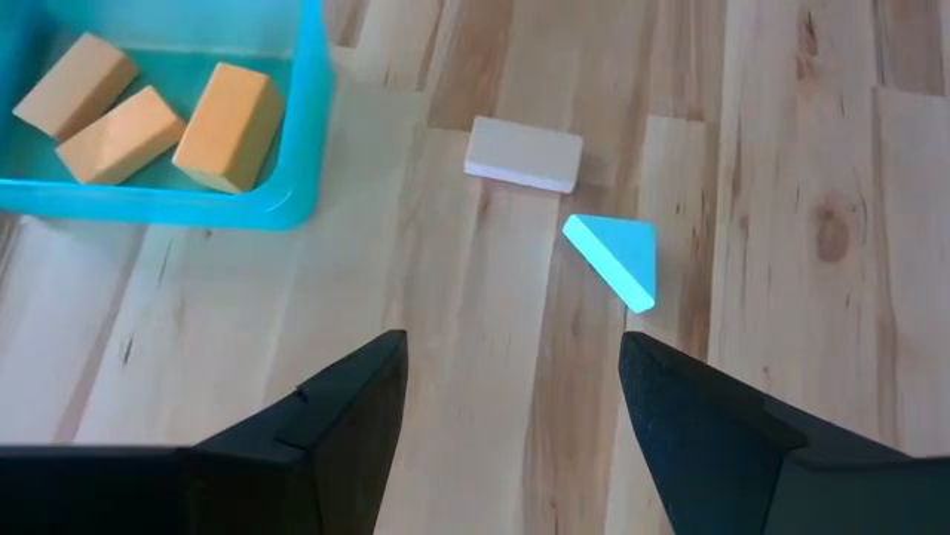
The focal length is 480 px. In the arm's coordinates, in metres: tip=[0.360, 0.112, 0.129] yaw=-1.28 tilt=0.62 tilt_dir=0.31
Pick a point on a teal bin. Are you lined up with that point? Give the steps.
Teal bin: at (180, 36)
Spot straight below the gripper: (503, 383)
Error right in the image ≈ -0.188 m
Error up in the image ≈ 0.198 m
Image right, in the arm's axes = (cos(yaw), sin(yaw)) = (cos(-1.28), sin(-1.28)) = (0.287, -0.958)
Image up, in the arm's axes = (-sin(yaw), cos(yaw)) = (0.958, 0.287)
Move = error right * image right + error up * image up = -0.188 * (0.287, -0.958) + 0.198 * (0.958, 0.287) = (0.136, 0.237) m
Target = tip + move = (0.360, 0.112) + (0.136, 0.237) = (0.496, 0.349) m
Length of the move = sqrt(0.136^2 + 0.237^2) = 0.273 m
Lined up (within 0.02 m)? 0.273 >= 0.02, so no
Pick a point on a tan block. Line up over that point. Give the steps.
Tan block: at (239, 112)
Spot straight below the gripper: (503, 383)
Error right in the image ≈ -0.135 m
Error up in the image ≈ 0.134 m
Image right, in the arm's axes = (cos(yaw), sin(yaw)) = (cos(-1.28), sin(-1.28)) = (0.287, -0.958)
Image up, in the arm's axes = (-sin(yaw), cos(yaw)) = (0.958, 0.287)
Move = error right * image right + error up * image up = -0.135 * (0.287, -0.958) + 0.134 * (0.958, 0.287) = (0.090, 0.168) m
Target = tip + move = (0.360, 0.112) + (0.090, 0.168) = (0.450, 0.280) m
Length of the move = sqrt(0.090^2 + 0.168^2) = 0.191 m
Already lined up (within 0.02 m)? 0.191 >= 0.02, so no
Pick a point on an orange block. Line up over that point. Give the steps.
Orange block: at (140, 128)
Spot straight below the gripper: (503, 383)
Error right in the image ≈ -0.196 m
Error up in the image ≈ 0.133 m
Image right, in the arm's axes = (cos(yaw), sin(yaw)) = (cos(-1.28), sin(-1.28)) = (0.287, -0.958)
Image up, in the arm's axes = (-sin(yaw), cos(yaw)) = (0.958, 0.287)
Move = error right * image right + error up * image up = -0.196 * (0.287, -0.958) + 0.133 * (0.958, 0.287) = (0.071, 0.226) m
Target = tip + move = (0.360, 0.112) + (0.071, 0.226) = (0.431, 0.338) m
Length of the move = sqrt(0.071^2 + 0.226^2) = 0.237 m
Already lined up (within 0.02 m)? 0.237 >= 0.02, so no
